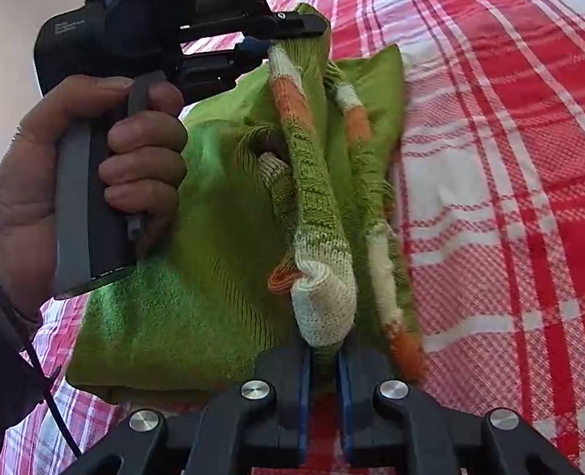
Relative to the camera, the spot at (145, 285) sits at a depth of 17.6 cm.
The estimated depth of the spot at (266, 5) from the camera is 17.7 cm.
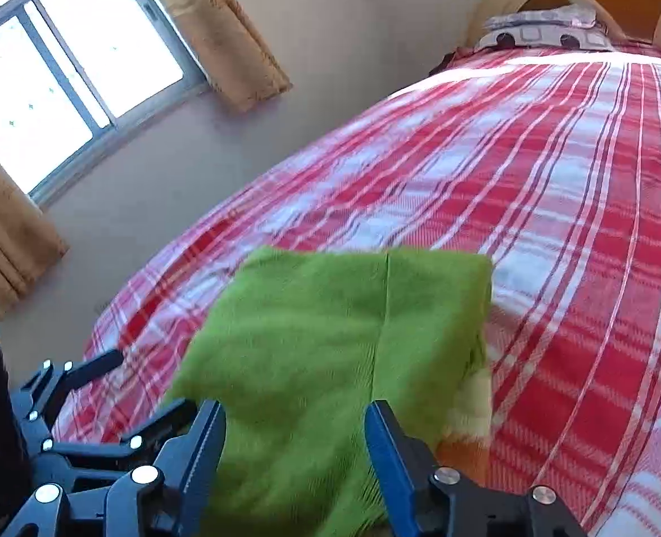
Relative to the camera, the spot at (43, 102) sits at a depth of 96.9 cm.
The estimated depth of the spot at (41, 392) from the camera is 17.2 cm.
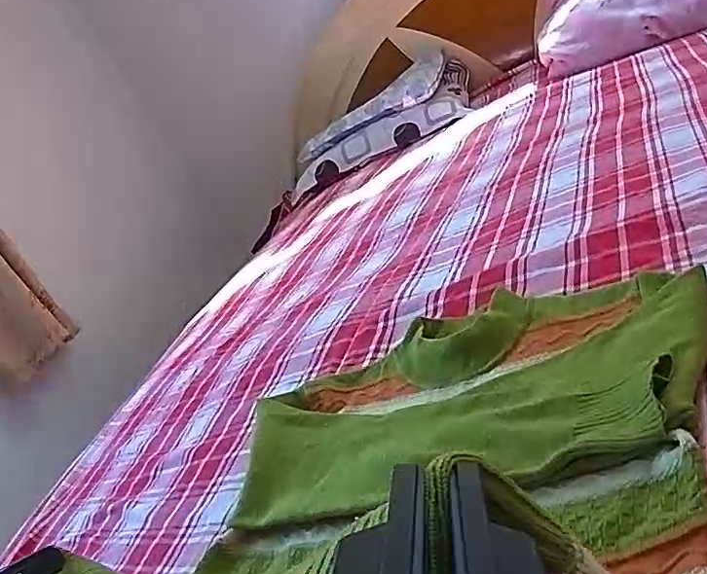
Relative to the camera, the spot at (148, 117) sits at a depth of 248.0 cm.
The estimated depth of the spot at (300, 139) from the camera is 218.4 cm.
